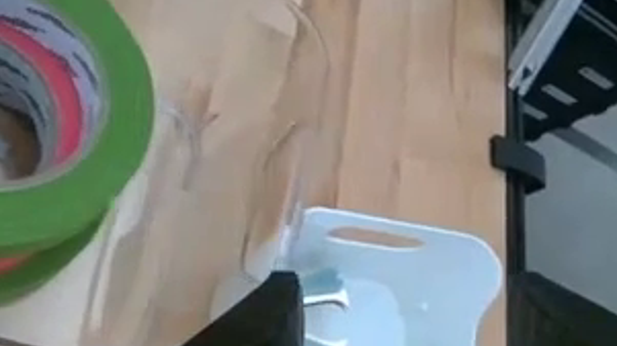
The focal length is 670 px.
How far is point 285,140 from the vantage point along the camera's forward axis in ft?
1.32

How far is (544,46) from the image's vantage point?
544 mm

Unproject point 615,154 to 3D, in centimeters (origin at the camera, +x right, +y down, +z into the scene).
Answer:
(105.6, -6.3, 221.4)

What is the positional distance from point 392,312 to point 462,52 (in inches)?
9.22

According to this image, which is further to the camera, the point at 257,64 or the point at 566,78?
the point at 566,78

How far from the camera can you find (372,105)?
454 millimetres

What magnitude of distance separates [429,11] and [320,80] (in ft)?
0.46

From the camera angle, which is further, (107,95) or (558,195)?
(558,195)

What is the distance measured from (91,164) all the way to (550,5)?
0.42 m

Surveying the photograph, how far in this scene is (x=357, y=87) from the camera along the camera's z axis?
17.80 inches

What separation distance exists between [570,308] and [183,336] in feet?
0.89

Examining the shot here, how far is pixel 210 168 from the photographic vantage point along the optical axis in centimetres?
37.1

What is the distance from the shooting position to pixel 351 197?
0.42m

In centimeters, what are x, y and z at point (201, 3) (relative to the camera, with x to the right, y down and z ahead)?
(-6.3, -10.1, 40.3)

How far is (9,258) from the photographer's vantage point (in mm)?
252

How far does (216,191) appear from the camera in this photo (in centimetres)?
36.8

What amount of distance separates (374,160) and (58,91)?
8.58 inches

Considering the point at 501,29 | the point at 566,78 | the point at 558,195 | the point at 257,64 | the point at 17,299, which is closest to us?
the point at 17,299

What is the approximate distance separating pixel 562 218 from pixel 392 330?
1.70 metres

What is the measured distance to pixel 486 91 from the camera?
1.734 feet

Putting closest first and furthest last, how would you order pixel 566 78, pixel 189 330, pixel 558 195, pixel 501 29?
1. pixel 189 330
2. pixel 501 29
3. pixel 566 78
4. pixel 558 195

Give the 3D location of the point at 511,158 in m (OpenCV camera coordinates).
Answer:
(0.158, -0.011, 0.507)

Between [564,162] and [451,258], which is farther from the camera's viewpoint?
[564,162]
